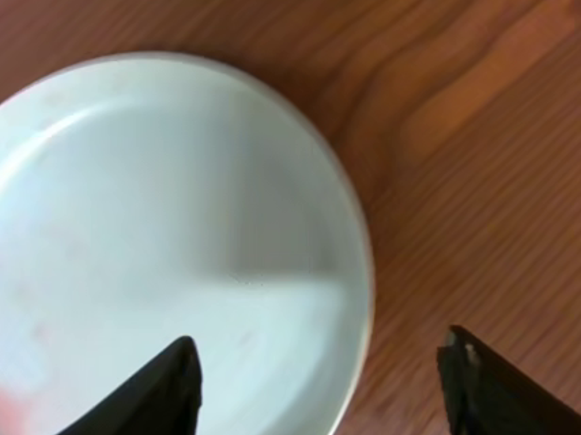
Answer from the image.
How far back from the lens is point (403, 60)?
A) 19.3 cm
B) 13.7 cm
A) 19.3 cm
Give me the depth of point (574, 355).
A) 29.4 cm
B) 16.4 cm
B) 16.4 cm
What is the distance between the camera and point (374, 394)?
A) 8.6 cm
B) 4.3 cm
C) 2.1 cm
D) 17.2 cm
D) 17.2 cm
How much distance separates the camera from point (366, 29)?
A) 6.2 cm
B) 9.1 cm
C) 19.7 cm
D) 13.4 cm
C) 19.7 cm
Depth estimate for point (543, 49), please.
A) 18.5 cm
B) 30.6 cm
A) 18.5 cm
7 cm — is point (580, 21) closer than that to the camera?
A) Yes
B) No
B) No
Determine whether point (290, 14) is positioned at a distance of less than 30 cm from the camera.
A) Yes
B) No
A) Yes
